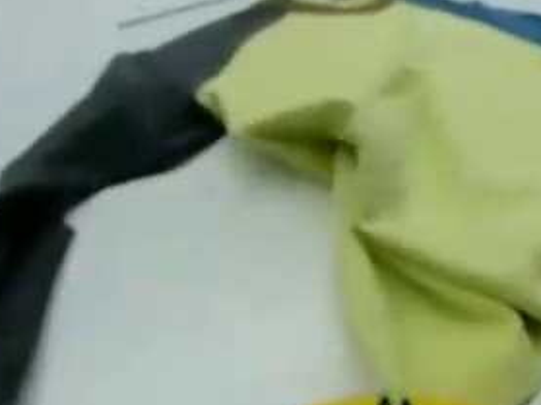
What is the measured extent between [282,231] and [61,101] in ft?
0.725

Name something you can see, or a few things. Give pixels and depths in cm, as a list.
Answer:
- large white counter [200, 330]: 15.9 cm

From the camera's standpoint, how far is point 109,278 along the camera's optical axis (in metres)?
0.180

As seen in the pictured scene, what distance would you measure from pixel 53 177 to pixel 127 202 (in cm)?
5.0

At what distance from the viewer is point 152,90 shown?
0.245 metres

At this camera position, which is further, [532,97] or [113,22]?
[113,22]

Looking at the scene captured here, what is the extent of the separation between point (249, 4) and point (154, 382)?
1.127 ft

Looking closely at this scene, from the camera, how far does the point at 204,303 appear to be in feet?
0.549

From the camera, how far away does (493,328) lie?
124 millimetres

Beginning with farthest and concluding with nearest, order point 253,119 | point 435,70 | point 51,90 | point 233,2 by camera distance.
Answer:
point 233,2 → point 51,90 → point 435,70 → point 253,119

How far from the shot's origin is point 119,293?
17.5 cm

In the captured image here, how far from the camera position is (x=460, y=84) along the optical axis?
0.251 meters

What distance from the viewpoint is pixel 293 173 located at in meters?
0.212

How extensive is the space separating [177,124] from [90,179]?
2.34 inches

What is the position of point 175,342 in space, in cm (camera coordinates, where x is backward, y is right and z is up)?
(-15.7, -4.1, -5.4)

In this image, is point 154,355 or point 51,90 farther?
point 51,90

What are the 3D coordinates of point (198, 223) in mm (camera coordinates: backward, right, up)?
(-196, -35, -10)

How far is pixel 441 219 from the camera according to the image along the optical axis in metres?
0.157
